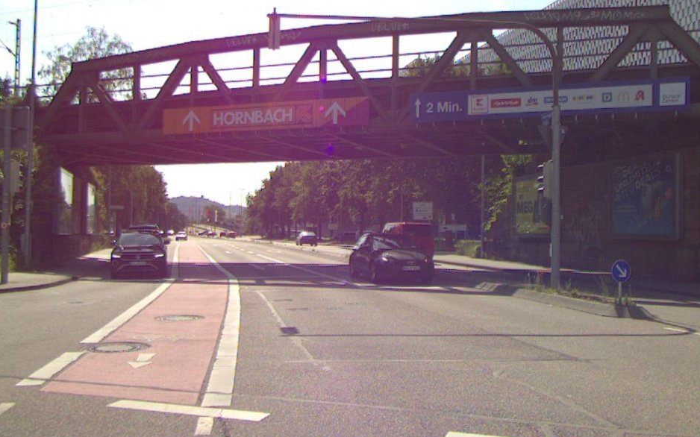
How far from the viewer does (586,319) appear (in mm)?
12754

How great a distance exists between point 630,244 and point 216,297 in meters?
17.4

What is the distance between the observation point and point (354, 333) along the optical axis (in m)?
10.8

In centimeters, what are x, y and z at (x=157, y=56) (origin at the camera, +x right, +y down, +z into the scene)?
(-813, -660, 3089)

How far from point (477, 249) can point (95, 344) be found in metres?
32.8

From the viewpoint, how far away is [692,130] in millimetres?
26228

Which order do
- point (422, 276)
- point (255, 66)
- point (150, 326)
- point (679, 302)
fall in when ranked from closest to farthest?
point (150, 326) < point (679, 302) < point (422, 276) < point (255, 66)

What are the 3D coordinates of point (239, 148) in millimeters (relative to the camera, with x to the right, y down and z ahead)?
(-5955, -3624, 39353)

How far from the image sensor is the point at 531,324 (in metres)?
12.0

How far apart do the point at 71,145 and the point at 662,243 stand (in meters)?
26.6

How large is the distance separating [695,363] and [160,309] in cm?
882

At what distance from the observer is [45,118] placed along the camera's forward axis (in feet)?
108

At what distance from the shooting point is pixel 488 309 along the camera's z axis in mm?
14141

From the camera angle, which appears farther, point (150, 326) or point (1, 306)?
point (1, 306)

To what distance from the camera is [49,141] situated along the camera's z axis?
31679 millimetres

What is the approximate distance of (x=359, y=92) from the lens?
2675cm

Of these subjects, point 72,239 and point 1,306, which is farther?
point 72,239

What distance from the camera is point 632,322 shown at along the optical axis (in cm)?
1246

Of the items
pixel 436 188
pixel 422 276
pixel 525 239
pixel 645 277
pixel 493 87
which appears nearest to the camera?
pixel 422 276

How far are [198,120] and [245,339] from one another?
2044 cm

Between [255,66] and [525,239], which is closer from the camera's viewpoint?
[255,66]

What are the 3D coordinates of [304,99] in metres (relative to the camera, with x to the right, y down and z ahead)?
(-1.71, -4.30, 27.64)

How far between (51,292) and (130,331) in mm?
6725
